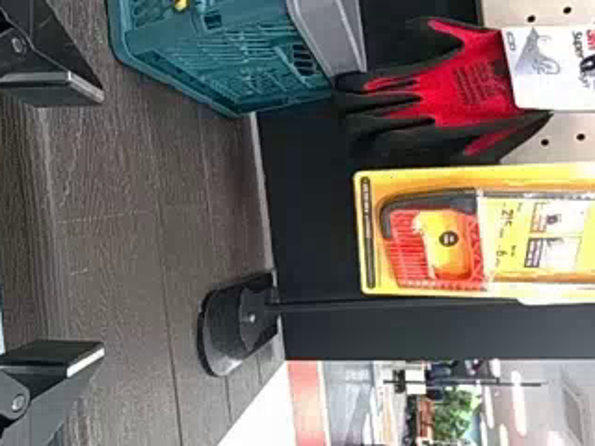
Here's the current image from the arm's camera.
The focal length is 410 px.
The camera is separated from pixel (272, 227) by forty-nine centimetres.
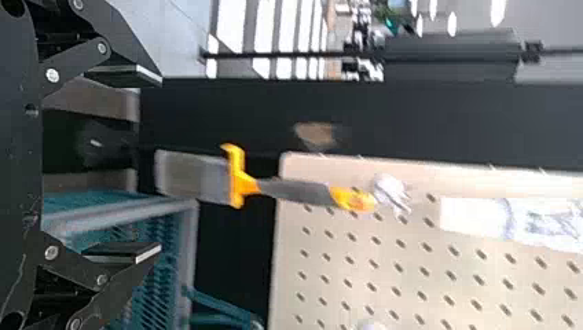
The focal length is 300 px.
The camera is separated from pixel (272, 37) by three hundred fourteen centimetres.
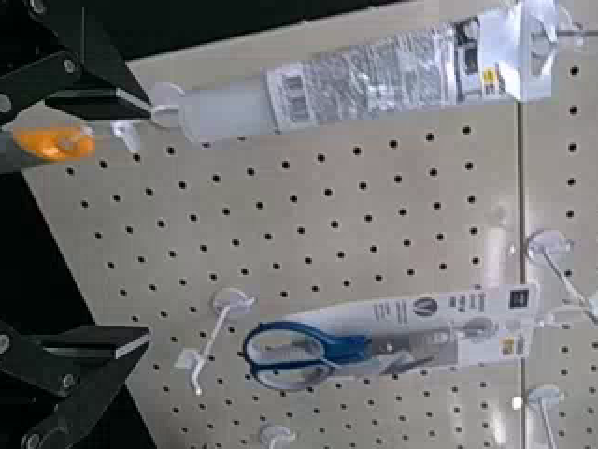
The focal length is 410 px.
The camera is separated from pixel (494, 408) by forty-one centimetres.
